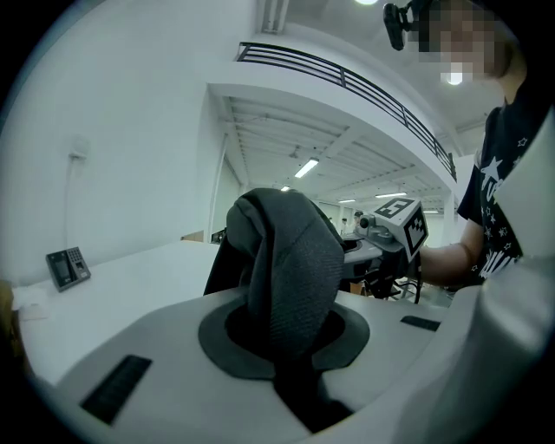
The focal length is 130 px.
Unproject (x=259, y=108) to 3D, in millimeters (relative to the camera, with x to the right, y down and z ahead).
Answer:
(-290, -1728, 1641)

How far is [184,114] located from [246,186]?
4334 mm

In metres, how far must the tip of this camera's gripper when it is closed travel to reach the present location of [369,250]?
0.133

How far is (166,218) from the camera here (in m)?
0.916

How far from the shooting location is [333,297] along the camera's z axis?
6.5 cm

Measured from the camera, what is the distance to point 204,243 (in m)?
1.129

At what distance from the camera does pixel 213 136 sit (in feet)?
5.314

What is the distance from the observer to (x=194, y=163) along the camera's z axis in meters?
1.283

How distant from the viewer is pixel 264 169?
173.98 inches

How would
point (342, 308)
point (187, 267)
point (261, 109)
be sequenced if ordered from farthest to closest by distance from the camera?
point (261, 109) > point (187, 267) > point (342, 308)

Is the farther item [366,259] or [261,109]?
[261,109]

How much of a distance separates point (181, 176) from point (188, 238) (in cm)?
73.8

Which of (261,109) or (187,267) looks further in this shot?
(261,109)

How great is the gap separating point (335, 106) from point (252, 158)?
113.82 inches

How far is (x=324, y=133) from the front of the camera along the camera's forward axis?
201.0 cm

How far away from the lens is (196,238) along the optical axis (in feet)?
5.346

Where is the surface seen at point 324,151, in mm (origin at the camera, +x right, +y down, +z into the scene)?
(1005, -1518, 2568)

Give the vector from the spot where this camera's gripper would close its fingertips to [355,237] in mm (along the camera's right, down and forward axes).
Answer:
(128, -24, 103)

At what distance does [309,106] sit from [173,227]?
6.520 ft

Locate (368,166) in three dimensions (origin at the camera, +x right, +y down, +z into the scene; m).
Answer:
(2.329, -1.393, 2.842)

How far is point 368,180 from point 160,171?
4.892 metres

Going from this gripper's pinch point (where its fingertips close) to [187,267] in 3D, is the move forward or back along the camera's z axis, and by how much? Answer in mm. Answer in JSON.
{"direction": "forward", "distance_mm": 478}

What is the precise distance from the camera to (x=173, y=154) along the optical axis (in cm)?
86.5

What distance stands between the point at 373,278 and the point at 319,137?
265.3cm

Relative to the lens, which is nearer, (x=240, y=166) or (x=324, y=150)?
(x=324, y=150)

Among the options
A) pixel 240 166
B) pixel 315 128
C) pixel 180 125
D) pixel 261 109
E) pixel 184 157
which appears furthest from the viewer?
pixel 240 166

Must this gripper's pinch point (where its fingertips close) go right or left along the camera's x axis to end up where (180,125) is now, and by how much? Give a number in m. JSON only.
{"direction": "left", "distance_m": 0.863}
